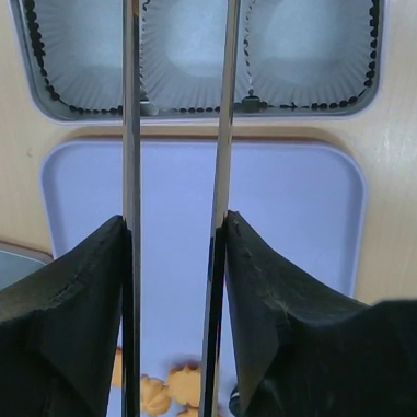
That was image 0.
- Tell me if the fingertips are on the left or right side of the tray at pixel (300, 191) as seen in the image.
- Left
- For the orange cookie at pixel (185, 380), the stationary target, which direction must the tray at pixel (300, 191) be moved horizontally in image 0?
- Left
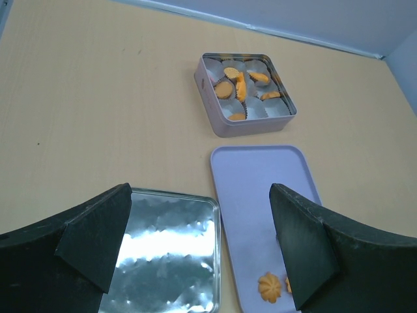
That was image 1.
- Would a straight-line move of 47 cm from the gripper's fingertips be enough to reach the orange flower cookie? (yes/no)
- Yes
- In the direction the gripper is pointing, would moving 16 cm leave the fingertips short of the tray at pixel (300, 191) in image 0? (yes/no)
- No
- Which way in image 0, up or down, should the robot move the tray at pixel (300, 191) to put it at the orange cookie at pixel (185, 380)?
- Down
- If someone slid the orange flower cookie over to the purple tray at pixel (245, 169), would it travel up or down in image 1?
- Up
